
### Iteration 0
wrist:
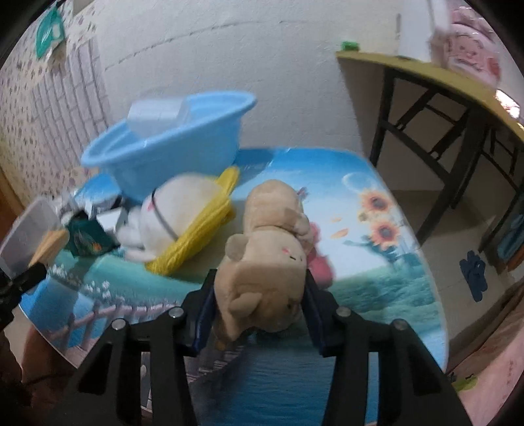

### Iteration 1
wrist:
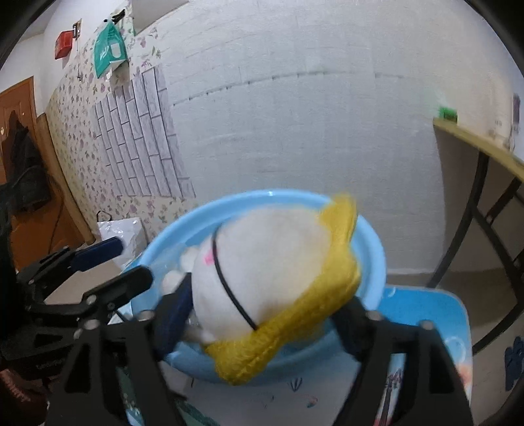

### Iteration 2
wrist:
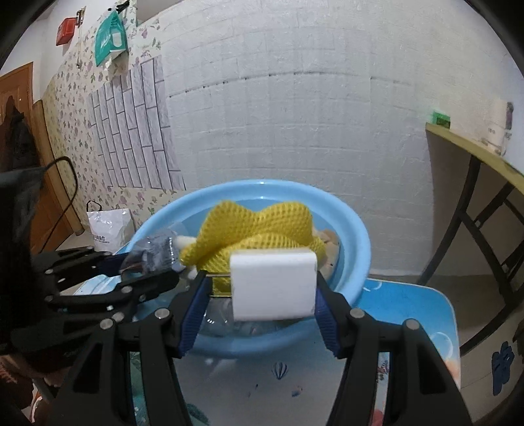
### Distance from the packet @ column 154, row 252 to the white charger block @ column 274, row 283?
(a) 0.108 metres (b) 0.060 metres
a

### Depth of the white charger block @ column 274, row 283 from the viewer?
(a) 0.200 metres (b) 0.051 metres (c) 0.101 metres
c

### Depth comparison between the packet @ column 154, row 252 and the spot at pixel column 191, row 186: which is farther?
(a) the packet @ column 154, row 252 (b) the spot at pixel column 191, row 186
b

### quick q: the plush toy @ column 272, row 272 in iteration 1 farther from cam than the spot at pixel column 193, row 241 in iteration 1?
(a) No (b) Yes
a

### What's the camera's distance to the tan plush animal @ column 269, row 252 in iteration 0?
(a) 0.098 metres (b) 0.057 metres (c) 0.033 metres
a

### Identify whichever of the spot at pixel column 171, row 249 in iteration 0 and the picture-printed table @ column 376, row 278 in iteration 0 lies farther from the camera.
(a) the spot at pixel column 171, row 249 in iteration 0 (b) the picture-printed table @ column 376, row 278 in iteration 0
b

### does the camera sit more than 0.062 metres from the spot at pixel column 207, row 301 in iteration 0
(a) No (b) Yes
b

